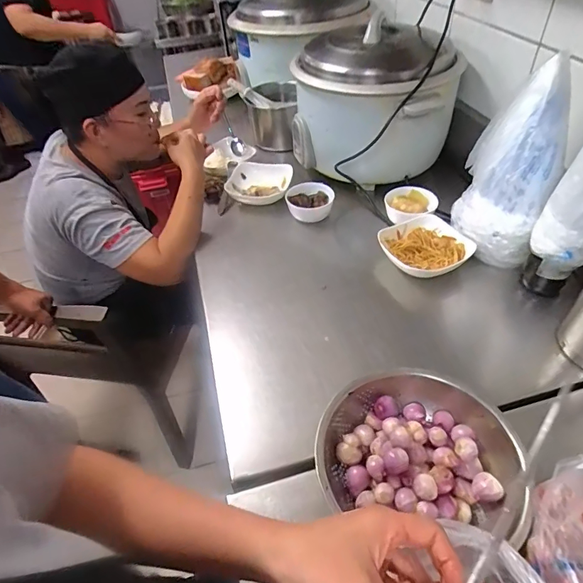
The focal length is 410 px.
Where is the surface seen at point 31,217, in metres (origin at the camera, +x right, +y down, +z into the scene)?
(-0.541, -0.153, 0.856)

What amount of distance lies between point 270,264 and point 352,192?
320 millimetres

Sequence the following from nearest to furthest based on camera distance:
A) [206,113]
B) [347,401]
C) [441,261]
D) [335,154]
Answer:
[347,401] < [441,261] < [335,154] < [206,113]

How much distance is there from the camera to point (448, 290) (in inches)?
31.64

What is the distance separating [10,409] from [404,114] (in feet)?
2.696

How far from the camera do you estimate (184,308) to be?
1.129 m

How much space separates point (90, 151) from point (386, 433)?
0.844m

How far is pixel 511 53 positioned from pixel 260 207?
2.199 ft

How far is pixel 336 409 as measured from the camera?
1.710 ft

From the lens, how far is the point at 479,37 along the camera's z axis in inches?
37.23

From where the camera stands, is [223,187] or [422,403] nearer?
[422,403]

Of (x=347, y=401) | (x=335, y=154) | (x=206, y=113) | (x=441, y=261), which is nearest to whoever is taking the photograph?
(x=347, y=401)

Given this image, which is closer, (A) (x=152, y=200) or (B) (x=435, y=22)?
(B) (x=435, y=22)

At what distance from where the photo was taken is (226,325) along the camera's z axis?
713mm

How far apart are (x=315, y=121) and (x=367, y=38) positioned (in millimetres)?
199

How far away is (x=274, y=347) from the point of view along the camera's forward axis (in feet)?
2.210

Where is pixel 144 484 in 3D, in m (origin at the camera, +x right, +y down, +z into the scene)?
(-0.125, 0.165, 0.352)

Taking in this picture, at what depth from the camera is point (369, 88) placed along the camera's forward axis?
2.816ft

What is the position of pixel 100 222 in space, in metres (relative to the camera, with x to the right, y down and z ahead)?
(-0.383, -0.138, 0.825)

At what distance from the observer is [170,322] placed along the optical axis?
1.155 metres

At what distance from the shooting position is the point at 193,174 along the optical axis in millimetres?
898

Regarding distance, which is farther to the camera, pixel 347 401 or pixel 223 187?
pixel 223 187

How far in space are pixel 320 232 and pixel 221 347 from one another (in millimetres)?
416
